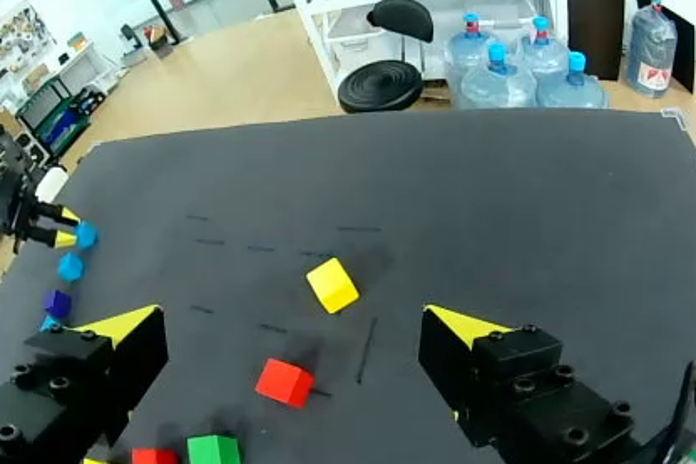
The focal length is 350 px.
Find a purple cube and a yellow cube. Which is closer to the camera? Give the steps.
Purple cube: at (57, 304), depth ≈ 41.0 cm
Yellow cube: at (333, 287), depth ≈ 27.8 cm
Compare the depths: 27.8 < 41.0
Answer: yellow cube
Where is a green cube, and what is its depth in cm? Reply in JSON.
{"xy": [214, 454], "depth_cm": 20.7}
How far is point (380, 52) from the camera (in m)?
1.50
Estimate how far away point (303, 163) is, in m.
0.44
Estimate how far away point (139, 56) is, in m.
4.51
